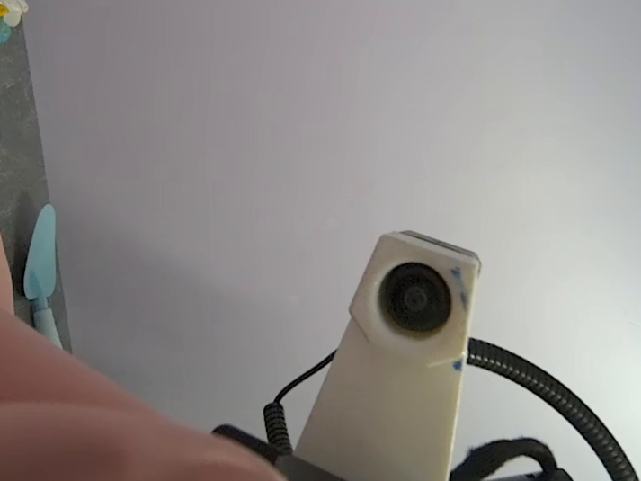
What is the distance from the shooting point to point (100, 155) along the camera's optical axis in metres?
0.719

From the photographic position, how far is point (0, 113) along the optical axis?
0.569m

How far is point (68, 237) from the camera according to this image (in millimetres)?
733

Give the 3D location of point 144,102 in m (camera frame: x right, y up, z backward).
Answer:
(-0.213, 0.157, -0.712)

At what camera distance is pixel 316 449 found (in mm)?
203

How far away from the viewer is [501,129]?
0.745 metres

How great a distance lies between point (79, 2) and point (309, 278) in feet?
1.364

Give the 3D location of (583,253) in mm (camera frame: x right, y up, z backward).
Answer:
(325, -11, -776)

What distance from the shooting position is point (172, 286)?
752 millimetres

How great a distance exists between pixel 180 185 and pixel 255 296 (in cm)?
15.8

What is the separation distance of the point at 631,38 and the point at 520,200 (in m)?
0.224

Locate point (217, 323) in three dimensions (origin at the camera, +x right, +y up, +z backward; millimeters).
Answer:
(-131, -94, -764)

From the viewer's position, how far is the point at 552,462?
262mm

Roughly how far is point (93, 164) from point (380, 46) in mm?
372

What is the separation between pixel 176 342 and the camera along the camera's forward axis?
765 mm

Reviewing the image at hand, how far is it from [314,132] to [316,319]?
218mm

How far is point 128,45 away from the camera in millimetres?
700

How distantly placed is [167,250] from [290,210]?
0.159 m
